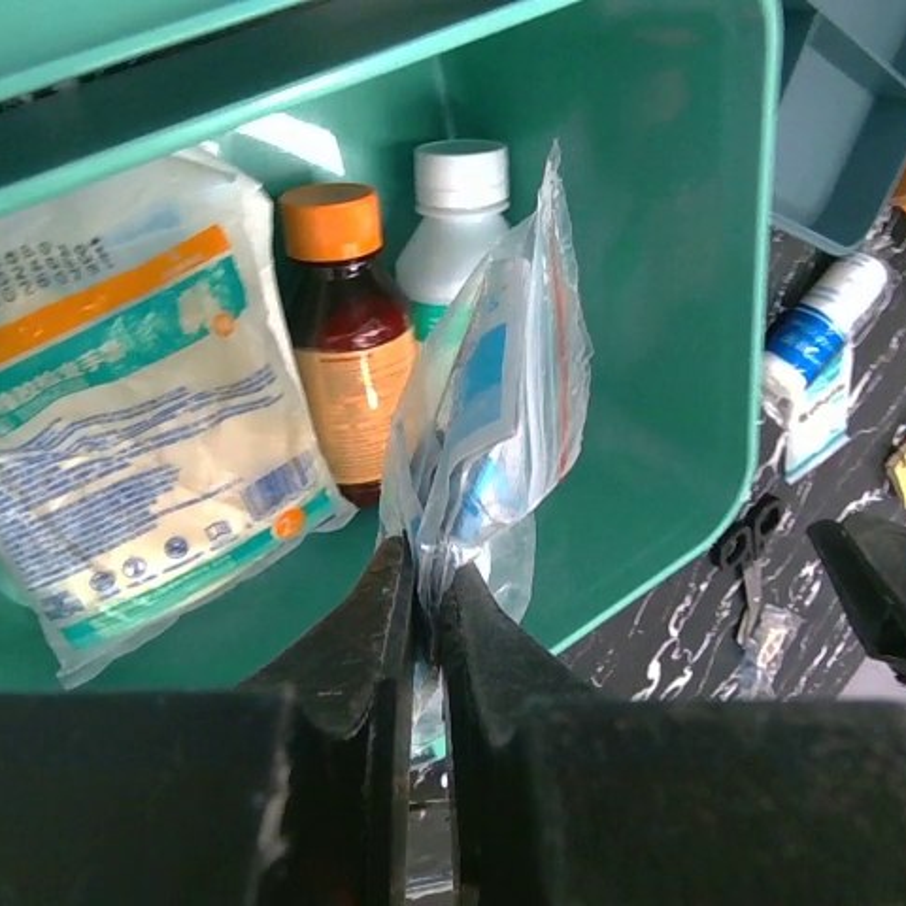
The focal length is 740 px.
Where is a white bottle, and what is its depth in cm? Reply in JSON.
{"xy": [461, 174], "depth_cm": 22.1}
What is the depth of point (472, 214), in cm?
22.8
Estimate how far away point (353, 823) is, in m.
0.056
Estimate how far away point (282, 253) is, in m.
0.222
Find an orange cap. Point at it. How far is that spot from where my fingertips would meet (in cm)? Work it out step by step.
Where the fingertips would meet: at (428, 552), depth ≈ 14.9 cm
Orange cap: at (331, 218), depth ≈ 20.7 cm
Forward = object depth - fingertip depth = 20.7 - 14.9 = 5.8 cm
Right of the fingertips ≈ -2.8 cm
Down from the fingertips ≈ -8.6 cm
Total distance = sqrt(forward^2 + right^2 + down^2) = sqrt(5.8^2 + (-2.8)^2 + (-8.6)^2) = 10.7 cm
